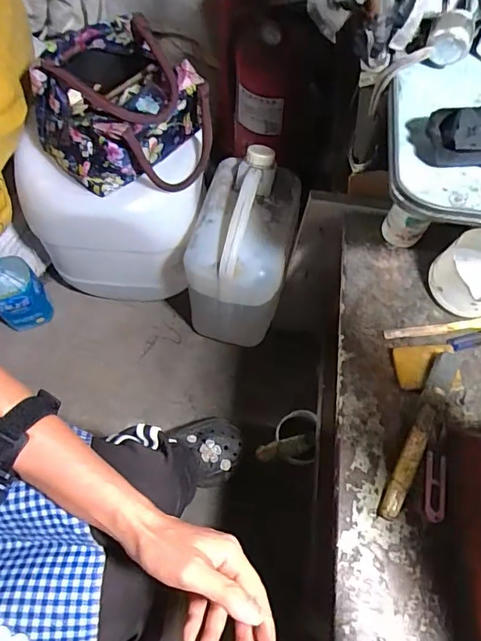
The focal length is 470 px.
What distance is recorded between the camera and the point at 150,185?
70.0 cm

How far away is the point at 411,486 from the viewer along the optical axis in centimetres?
48.1

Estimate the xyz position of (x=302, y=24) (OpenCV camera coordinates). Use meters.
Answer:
(0.093, -0.447, 0.719)

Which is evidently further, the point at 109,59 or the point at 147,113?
the point at 109,59

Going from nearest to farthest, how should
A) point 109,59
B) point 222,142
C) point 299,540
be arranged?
point 109,59 → point 299,540 → point 222,142

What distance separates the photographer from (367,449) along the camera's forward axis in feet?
1.653

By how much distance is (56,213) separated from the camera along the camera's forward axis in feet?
2.325

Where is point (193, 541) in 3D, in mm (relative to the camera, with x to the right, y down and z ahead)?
(-34, 162, 347)

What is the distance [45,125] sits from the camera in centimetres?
65.4

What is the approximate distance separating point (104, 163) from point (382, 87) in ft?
1.214

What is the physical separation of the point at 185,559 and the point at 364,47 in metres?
0.462

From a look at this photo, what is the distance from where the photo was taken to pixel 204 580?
12.81 inches

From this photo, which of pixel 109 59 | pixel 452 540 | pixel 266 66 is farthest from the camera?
pixel 266 66

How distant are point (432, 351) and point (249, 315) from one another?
44.6cm

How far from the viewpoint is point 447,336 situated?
556 mm

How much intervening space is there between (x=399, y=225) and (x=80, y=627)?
1.693 feet

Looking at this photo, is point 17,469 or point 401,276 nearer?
point 17,469

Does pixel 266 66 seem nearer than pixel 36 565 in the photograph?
No

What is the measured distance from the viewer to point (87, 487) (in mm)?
361

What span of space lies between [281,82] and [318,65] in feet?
0.323

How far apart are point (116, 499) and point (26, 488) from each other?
0.095 meters

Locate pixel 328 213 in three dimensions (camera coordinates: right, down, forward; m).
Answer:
(0.116, -0.142, 0.631)

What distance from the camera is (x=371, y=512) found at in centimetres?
47.9
